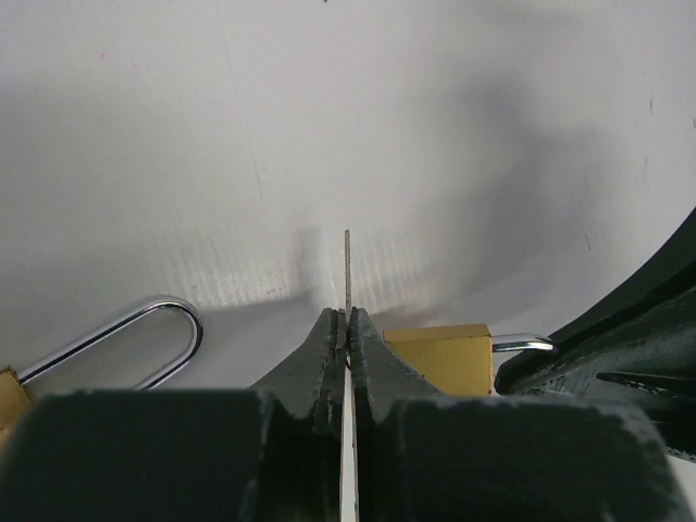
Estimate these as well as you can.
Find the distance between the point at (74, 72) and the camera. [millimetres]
121 mm

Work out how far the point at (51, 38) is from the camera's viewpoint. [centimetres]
11.8 cm

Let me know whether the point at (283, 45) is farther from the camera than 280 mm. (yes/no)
No

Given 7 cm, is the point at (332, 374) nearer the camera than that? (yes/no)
No

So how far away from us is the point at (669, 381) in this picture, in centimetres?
14.7 cm

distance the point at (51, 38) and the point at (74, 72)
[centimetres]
1.0 cm

